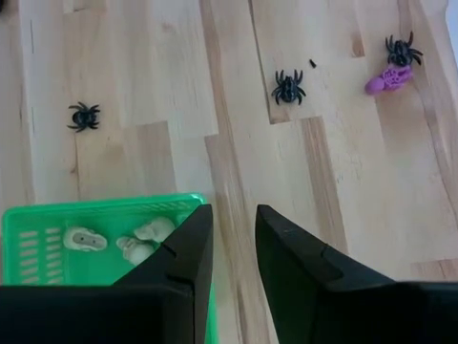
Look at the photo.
**Question:** If the image were spun a whole turn in its own plane, would the purple Halloween decoration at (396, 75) lie to the left or right of the glossy black spider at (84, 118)?
A: right B: left
**Answer:** A

**Question:** To push the purple Halloween decoration toward the glossy black spider, which side of the purple Halloween decoration does my hand go on, left or right, from the camera's view?
A: right B: left
**Answer:** A

